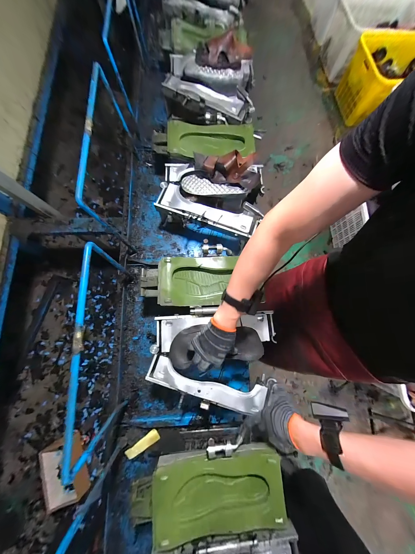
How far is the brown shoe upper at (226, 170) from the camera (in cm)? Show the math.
Edges: (194, 161), (260, 174)
True span ≈ 25.0 cm
Span in the image = √((260 - 194)² + (174 - 161)²) = 67 px
Focal length ≈ 180 px
Depth = focal length × true span / span in the image = 180 × 25.0 / 67 = 67.2 cm
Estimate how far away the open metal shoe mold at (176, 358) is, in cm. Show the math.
Edges: (149, 350), (263, 350)
True span ≈ 37.0 cm
Span in the image = 263 - 149 = 114 px
Depth = focal length × true span / span in the image = 180 × 37.0 / 114 = 58.4 cm
